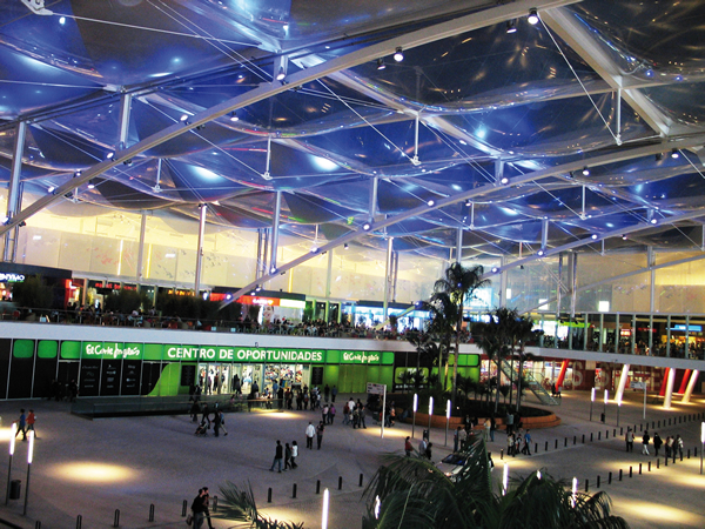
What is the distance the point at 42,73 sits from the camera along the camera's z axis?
69.8ft

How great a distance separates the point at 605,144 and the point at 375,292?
1486 inches

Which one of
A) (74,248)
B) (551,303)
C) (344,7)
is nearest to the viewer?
(344,7)

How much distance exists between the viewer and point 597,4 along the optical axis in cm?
1477

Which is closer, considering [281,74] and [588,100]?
[281,74]

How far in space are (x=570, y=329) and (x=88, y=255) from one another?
38475 mm

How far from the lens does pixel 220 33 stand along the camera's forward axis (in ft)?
57.0

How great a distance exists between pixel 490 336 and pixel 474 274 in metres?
3.68

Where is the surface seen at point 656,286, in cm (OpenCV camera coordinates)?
(2423, 173, 5109)

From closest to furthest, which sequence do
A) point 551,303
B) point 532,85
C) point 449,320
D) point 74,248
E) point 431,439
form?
point 532,85 → point 431,439 → point 449,320 → point 74,248 → point 551,303

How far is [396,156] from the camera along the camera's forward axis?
97.4 feet

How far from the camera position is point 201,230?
43.6 meters

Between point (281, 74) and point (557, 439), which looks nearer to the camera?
point (281, 74)

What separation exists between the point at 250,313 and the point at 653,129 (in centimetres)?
2677

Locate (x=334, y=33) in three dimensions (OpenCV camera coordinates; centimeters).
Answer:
(-46, -586, 1627)

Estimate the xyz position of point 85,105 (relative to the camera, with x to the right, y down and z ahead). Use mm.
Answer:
(-9803, -5839, 23484)

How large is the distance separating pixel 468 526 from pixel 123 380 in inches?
1150

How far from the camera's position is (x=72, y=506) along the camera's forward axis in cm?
1376

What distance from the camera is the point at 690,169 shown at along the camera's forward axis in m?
27.8

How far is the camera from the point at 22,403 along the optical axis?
27859 millimetres

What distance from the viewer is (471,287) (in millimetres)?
35750

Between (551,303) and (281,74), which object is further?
(551,303)

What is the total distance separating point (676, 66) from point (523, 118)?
25.6ft
